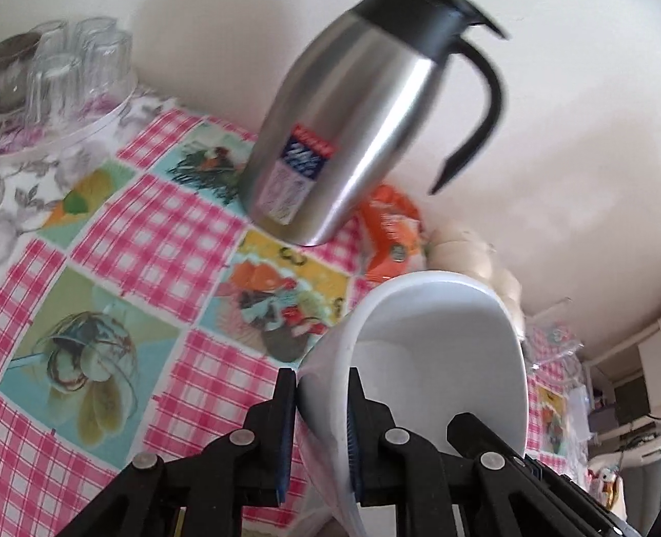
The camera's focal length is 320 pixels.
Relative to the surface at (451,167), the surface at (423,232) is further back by 0.195 metres.
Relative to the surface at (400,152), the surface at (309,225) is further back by 0.041 metres.
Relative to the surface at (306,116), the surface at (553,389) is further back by 0.216 metres.
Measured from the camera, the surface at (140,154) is 0.279 metres away.
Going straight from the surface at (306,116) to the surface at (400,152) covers 0.088 metres.
